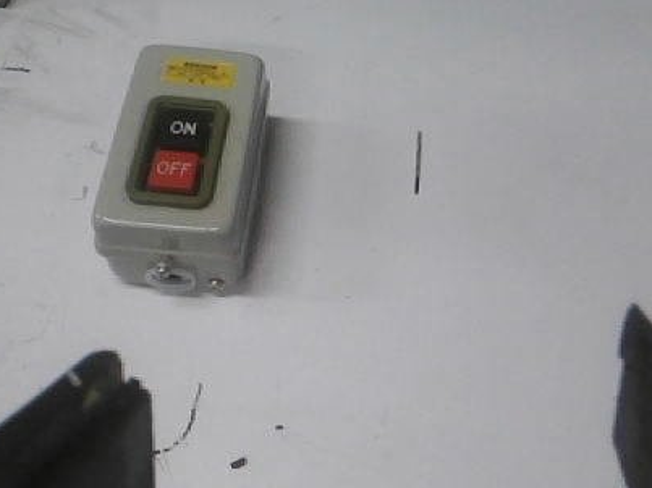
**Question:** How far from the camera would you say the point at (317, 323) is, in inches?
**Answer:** 13.5 in

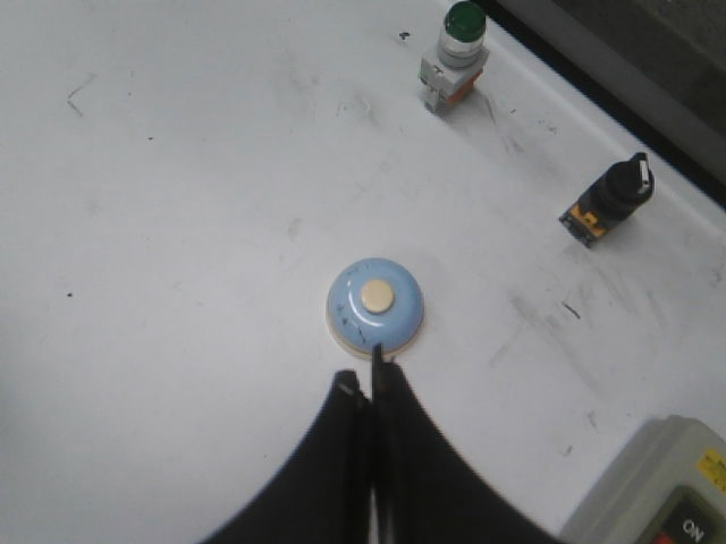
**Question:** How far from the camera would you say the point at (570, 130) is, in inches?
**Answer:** 16.0 in

